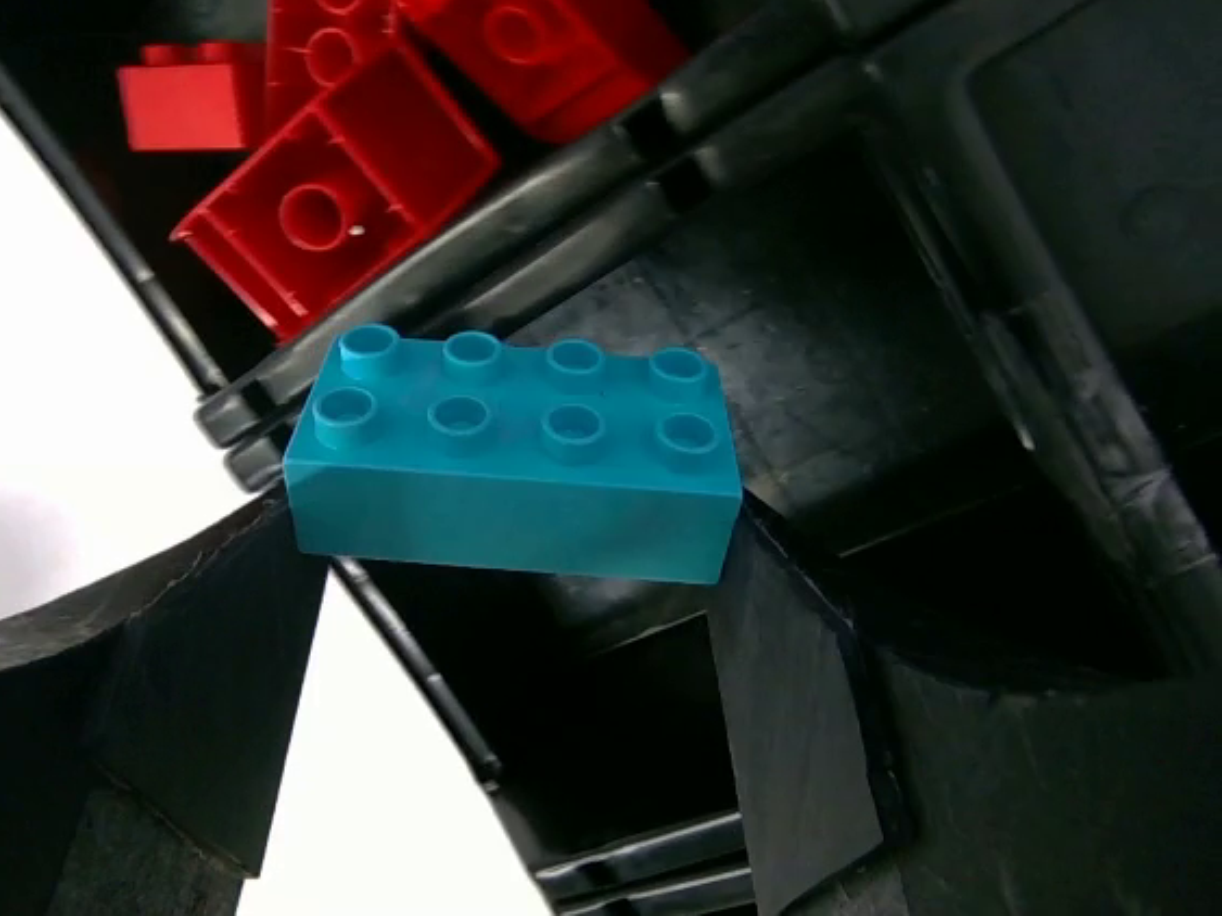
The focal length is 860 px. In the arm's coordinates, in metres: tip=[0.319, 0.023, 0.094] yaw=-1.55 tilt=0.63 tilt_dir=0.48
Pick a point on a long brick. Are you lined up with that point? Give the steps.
Long brick: pixel (511, 441)
Spot straight below the gripper: (514, 496)
Gap right in the image ≈ 0.007 m
Gap up in the image ≈ 0.018 m
Image right, in the arm's axes = (cos(yaw), sin(yaw)) = (cos(-1.55), sin(-1.55)) = (0.021, -1.000)
Image up, in the arm's axes = (-sin(yaw), cos(yaw)) = (1.000, 0.021)
Move = gap right * image right + gap up * image up = 0.007 * (0.021, -1.000) + 0.018 * (1.000, 0.021) = (0.018, -0.007) m
New position = tip + move = (0.319, 0.023) + (0.018, -0.007) = (0.337, 0.016) m
Distance to move = sqrt(0.018^2 + (-0.007)^2) = 0.019 m
Lined up (within 0.02 m)? 0.019 < 0.02, so yes
